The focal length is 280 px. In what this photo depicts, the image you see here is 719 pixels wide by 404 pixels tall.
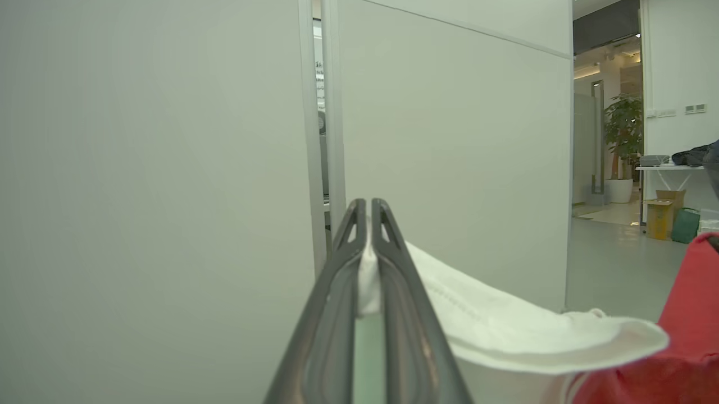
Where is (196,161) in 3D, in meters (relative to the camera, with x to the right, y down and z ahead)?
(-0.310, -0.057, 0.505)

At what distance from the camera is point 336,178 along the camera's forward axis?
633 mm

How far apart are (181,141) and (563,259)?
4.249 feet

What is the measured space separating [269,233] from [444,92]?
0.588 m

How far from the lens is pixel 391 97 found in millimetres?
685

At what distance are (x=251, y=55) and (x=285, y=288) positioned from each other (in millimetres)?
490

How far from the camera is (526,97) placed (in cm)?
90.0

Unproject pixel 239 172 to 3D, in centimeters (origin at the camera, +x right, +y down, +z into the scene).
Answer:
(-24.2, -3.9, 54.0)

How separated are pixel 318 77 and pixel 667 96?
370.8 cm

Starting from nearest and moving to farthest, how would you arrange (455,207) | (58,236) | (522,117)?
(58,236)
(455,207)
(522,117)

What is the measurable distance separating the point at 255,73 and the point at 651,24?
12.939ft

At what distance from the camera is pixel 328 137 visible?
0.619 meters

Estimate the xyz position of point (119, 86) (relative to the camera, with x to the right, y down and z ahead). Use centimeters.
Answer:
(-41.1, -17.9, 44.5)

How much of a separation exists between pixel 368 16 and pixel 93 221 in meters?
0.692

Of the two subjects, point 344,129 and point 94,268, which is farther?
point 344,129

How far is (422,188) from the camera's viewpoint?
0.746m

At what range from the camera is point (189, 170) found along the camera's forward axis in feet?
1.641

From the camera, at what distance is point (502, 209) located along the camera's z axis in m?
0.886

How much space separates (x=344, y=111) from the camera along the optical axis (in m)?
0.633

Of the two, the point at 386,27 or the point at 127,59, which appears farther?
the point at 386,27

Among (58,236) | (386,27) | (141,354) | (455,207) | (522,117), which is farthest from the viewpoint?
(522,117)

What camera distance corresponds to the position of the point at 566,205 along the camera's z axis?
1.033 metres

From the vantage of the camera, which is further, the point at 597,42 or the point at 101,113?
the point at 597,42
